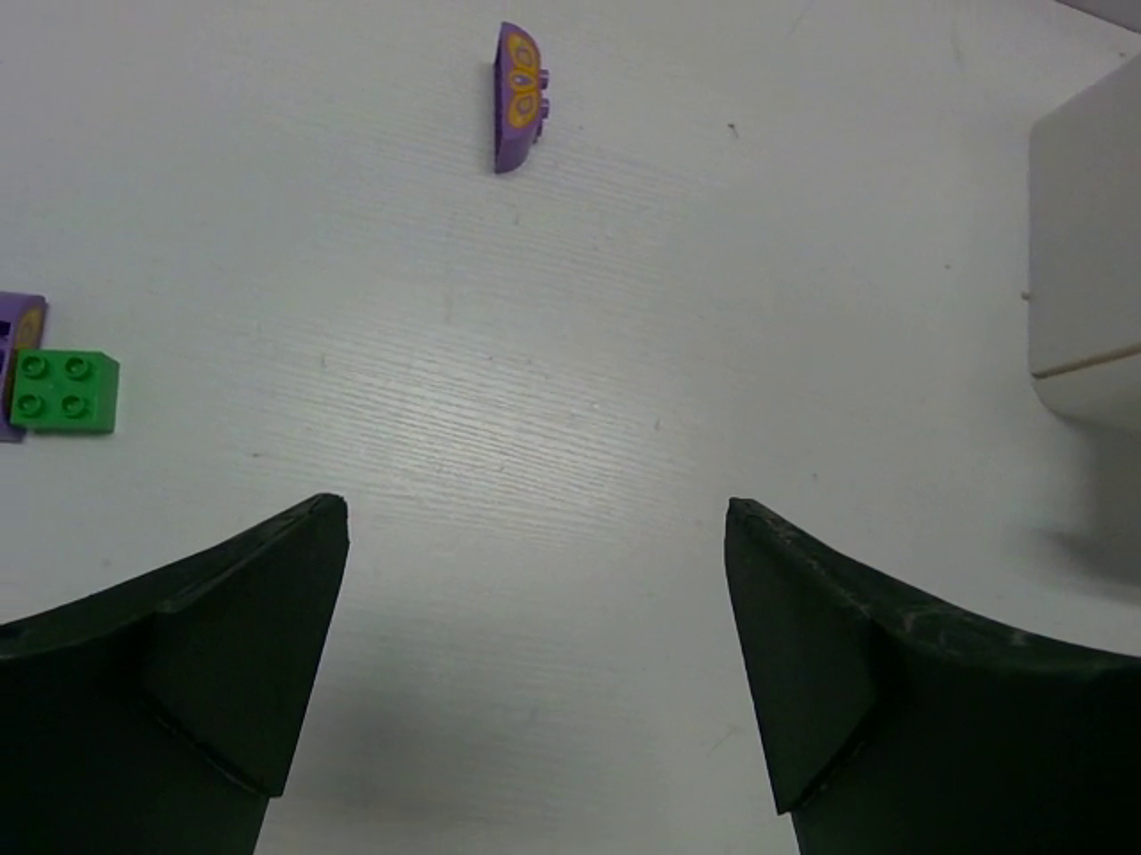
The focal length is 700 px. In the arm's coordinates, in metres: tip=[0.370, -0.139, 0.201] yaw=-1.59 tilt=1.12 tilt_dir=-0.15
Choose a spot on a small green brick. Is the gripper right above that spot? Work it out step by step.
Small green brick: at (65, 392)
Going straight down, the gripper lands at: (447, 552)
Gap right in the picture: about -0.160 m
Gap up in the picture: about 0.061 m
Picture right, in the arm's axes = (cos(yaw), sin(yaw)) = (cos(-1.59), sin(-1.59)) = (-0.019, -1.000)
Picture up, in the arm's axes = (-sin(yaw), cos(yaw)) = (1.000, -0.019)
Move = gap right * picture right + gap up * picture up = -0.160 * (-0.019, -1.000) + 0.061 * (1.000, -0.019) = (0.064, 0.159) m
Target = tip + move = (0.370, -0.139) + (0.064, 0.159) = (0.434, 0.020) m
Distance to move = sqrt(0.064^2 + 0.159^2) = 0.171 m
Lined up (within 0.02 m)? 0.171 >= 0.02, so no
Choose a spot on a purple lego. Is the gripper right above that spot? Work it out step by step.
Purple lego: at (521, 75)
Going straight down, the gripper lands at: (447, 552)
Gap right in the picture: about 0.022 m
Gap up in the picture: about 0.224 m
Picture right, in the arm's axes = (cos(yaw), sin(yaw)) = (cos(-1.59), sin(-1.59)) = (-0.019, -1.000)
Picture up, in the arm's axes = (-sin(yaw), cos(yaw)) = (1.000, -0.019)
Move = gap right * picture right + gap up * picture up = 0.022 * (-0.019, -1.000) + 0.224 * (1.000, -0.019) = (0.224, -0.026) m
Target = tip + move = (0.370, -0.139) + (0.224, -0.026) = (0.594, -0.165) m
Distance to move = sqrt(0.224^2 + (-0.026)^2) = 0.226 m
Lined up (within 0.02 m)? 0.226 >= 0.02, so no
